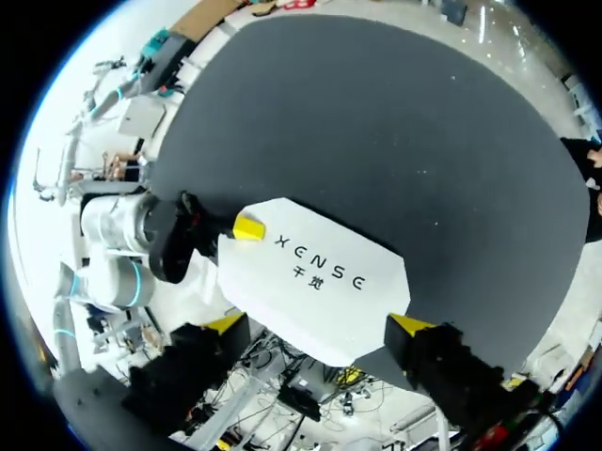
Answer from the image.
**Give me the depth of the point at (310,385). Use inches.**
Around 34.4 inches.

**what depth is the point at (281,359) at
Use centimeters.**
Its depth is about 110.9 centimeters.

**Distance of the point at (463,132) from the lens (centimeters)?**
Around 21.7 centimeters.

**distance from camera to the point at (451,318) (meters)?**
Depth: 0.254 meters.

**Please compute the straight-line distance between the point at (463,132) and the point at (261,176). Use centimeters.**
That's roughly 36.7 centimeters.

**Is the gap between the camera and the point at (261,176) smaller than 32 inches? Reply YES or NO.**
YES

